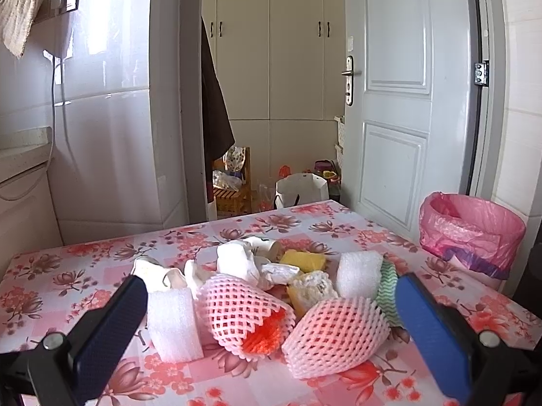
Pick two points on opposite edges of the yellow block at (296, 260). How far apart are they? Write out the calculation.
Real size: about 7.0 cm
Endpoints: (281, 258), (324, 265)
Size in the image = sqrt((324 - 281)^2 + (265 - 258)^2) = 44 px
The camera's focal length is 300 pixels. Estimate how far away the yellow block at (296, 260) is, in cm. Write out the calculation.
Depth = focal length * real size / size in the image = 300 * 7.0 / 44 = 47.7 cm
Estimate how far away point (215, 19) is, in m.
2.047
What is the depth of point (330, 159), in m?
2.457
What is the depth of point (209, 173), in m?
0.958
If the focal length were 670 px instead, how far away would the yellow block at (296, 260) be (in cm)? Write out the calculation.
Depth = focal length * real size / size in the image = 670 * 7.0 / 44 = 106.6 cm
